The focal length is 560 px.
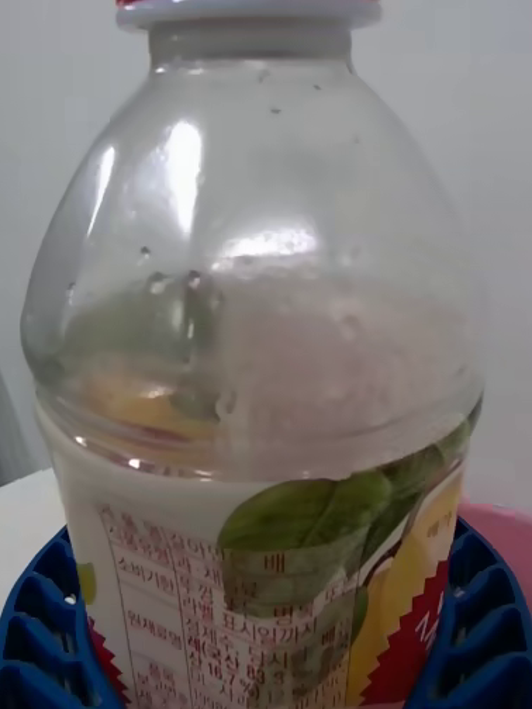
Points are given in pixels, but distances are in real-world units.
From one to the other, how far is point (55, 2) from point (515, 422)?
2.238 ft

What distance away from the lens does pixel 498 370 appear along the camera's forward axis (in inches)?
13.39

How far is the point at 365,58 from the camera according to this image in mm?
343

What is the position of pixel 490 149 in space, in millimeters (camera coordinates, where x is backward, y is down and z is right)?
(-301, -114, 125)

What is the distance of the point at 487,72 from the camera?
11.40 inches

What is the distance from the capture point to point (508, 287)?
31.9cm

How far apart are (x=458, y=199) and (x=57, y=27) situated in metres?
0.578

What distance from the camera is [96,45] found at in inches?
23.25

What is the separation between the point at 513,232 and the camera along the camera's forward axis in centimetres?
30.7

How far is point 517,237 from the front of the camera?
30.6 cm

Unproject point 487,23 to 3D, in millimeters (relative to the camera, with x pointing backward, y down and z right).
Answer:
(-282, -175, 117)

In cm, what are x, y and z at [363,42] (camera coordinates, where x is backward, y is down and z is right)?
(-34.0, -19.8, 6.2)

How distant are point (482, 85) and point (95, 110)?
486 mm

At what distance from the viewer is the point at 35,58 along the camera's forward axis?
716 millimetres

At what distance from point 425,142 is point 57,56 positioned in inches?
21.74

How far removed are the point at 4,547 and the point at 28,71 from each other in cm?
65.7

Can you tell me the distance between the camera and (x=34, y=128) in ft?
2.578

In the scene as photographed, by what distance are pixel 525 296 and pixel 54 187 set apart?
69.5 cm
